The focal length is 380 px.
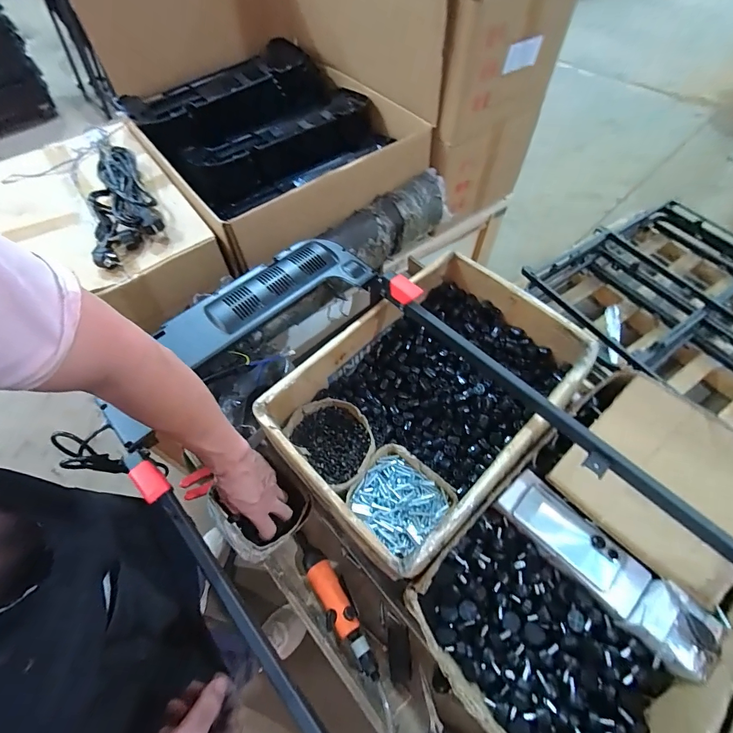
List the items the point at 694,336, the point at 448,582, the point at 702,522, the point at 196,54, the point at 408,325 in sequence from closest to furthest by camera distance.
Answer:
the point at 702,522, the point at 448,582, the point at 408,325, the point at 196,54, the point at 694,336

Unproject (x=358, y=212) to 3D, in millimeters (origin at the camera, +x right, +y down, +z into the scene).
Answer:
(-19, -350, 865)

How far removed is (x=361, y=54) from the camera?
951 mm

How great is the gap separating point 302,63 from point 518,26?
54.9 centimetres

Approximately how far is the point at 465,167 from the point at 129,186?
0.76 metres

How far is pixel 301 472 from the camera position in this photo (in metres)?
0.56

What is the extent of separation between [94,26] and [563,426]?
1243 mm

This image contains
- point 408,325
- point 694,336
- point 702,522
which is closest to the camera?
point 702,522

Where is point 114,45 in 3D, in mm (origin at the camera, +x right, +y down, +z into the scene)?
(-555, -708, 839)

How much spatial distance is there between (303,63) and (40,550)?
118.9 centimetres

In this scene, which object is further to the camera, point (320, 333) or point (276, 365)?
point (320, 333)

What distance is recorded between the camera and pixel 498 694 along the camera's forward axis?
0.54 metres

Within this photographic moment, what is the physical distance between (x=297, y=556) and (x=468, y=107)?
977 millimetres

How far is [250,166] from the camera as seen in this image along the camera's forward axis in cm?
87.2

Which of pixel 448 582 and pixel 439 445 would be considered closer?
pixel 448 582

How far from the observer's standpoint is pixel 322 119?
3.152 feet

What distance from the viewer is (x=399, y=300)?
26.23 inches

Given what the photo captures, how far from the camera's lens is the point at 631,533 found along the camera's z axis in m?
0.58

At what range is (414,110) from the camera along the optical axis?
93.5 centimetres

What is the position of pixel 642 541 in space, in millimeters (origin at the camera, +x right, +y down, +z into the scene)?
(415, 263, 571)

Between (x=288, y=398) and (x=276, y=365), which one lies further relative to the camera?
(x=276, y=365)

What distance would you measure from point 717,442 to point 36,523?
0.88 m

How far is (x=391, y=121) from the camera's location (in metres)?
0.98
